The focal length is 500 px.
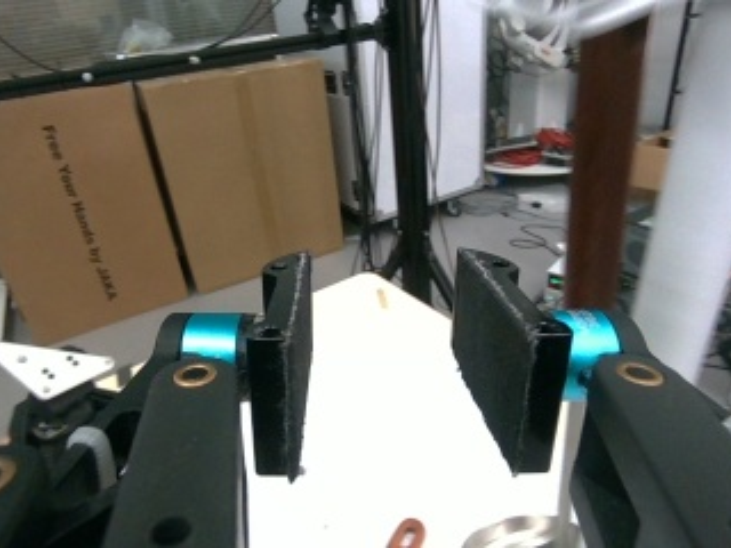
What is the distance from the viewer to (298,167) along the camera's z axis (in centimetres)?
220.3

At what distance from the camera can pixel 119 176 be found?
6.098 feet

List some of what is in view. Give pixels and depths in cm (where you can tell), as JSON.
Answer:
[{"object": "brown handle", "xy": [606, 172]}, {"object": "pole", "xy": [723, 172], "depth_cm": 11.6}]

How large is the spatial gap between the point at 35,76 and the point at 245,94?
100.2 centimetres

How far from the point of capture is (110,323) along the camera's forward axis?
2.041 m

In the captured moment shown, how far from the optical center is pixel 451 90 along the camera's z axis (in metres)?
2.500

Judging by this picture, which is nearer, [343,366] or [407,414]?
[407,414]

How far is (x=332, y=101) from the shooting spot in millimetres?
2344

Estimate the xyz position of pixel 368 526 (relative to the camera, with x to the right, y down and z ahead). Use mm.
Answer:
(2, 231, 455)

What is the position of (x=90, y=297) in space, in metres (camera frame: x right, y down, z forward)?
(-1.128, 0.098, 1.955)

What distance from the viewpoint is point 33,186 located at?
1705 mm

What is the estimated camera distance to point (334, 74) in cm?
227.3

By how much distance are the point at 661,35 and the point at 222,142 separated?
2611mm

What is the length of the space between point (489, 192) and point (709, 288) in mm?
2958

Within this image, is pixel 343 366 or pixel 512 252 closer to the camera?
pixel 343 366

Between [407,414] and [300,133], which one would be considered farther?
[300,133]

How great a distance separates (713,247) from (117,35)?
2.863 meters

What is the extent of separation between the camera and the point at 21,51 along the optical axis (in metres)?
2.194
